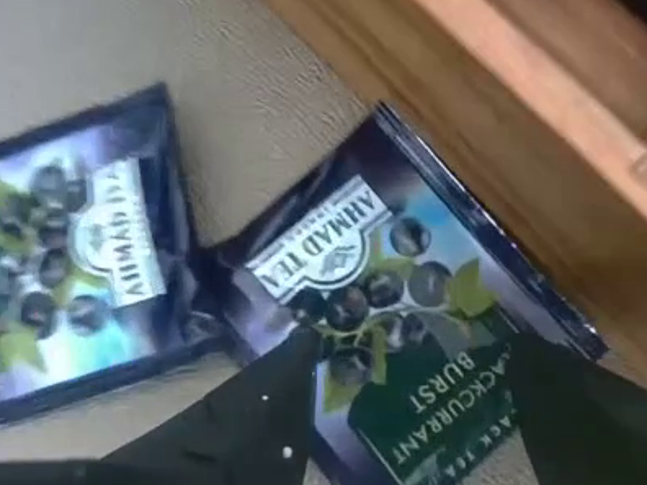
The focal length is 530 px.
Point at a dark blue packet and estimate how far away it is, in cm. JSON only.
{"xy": [406, 351], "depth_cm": 11.0}
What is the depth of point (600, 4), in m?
0.131
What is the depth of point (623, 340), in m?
0.114
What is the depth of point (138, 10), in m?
0.132
